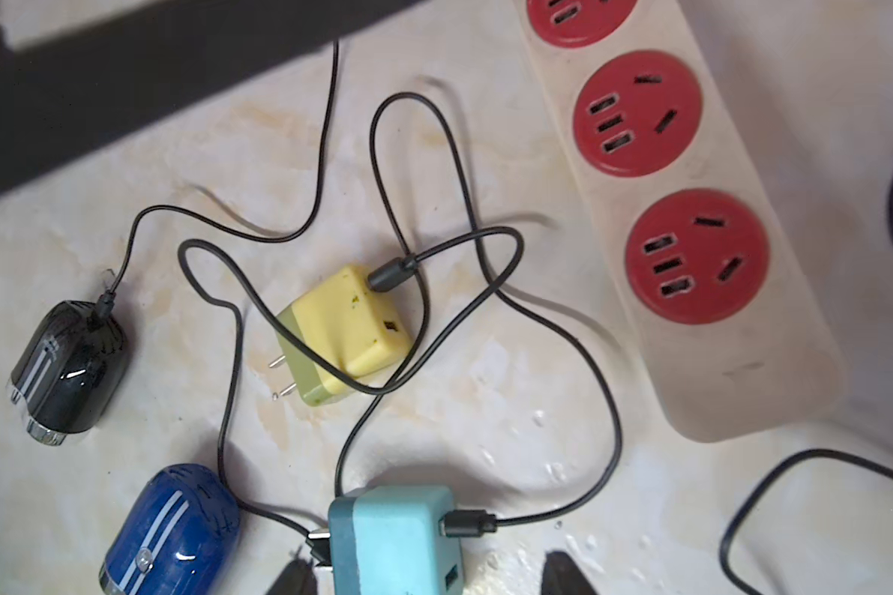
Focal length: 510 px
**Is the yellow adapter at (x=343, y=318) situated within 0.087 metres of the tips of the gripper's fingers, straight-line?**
No

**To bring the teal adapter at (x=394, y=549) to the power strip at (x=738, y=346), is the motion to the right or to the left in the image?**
right

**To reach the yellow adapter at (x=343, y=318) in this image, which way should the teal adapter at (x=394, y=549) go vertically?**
up

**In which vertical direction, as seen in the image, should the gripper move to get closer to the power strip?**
up

